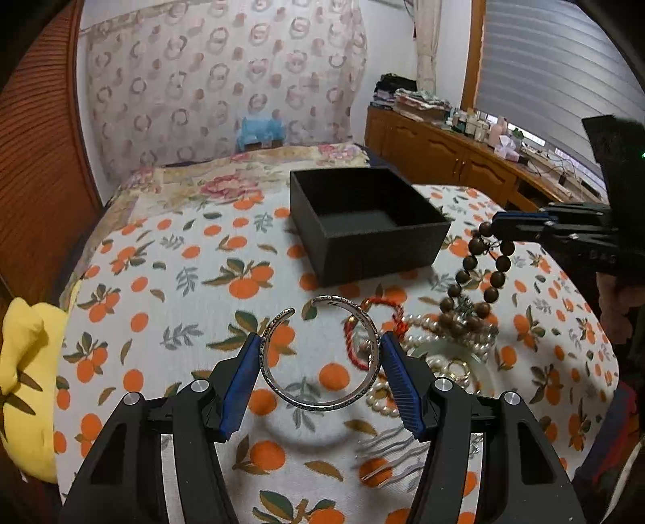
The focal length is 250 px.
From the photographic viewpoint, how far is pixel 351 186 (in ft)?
0.953

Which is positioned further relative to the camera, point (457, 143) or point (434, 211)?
point (457, 143)

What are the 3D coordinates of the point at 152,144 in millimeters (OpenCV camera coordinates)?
(-1347, -1029, 1421)

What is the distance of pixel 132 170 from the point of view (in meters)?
1.467

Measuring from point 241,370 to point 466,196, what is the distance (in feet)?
1.547

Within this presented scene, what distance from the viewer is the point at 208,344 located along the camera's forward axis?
172 millimetres

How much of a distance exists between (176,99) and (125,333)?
1.995 m

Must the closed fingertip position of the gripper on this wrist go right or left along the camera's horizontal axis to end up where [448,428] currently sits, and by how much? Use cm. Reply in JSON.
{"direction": "right", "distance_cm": 3.6}

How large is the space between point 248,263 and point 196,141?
1955 millimetres

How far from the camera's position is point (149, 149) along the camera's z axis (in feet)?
4.710

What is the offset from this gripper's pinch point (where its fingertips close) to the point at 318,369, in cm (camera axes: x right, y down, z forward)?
(-0.2, 3.2, 3.6)

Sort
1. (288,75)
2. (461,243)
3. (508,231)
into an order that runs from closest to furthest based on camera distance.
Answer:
(508,231) < (461,243) < (288,75)

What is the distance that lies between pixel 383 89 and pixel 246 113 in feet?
3.906

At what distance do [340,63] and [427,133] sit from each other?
956 mm

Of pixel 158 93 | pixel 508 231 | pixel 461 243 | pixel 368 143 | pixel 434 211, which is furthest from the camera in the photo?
pixel 368 143

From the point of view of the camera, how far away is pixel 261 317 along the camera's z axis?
0.636ft

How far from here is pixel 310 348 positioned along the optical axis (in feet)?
0.583

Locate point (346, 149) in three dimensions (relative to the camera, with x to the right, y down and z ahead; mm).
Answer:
(145, -742, 1343)

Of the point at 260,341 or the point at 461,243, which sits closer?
the point at 260,341

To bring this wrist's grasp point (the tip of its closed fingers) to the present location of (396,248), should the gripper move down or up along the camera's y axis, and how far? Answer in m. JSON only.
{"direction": "up", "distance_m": 0.057}

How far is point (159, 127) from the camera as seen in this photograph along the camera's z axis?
4.482ft

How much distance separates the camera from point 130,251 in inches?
9.27

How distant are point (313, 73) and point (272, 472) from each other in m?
2.250

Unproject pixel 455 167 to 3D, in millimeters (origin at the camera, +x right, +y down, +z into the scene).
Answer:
(838, -668, 1291)

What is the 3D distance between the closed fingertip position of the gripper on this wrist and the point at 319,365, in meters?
0.049

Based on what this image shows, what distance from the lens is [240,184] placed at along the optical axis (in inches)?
38.98

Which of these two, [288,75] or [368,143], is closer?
[288,75]
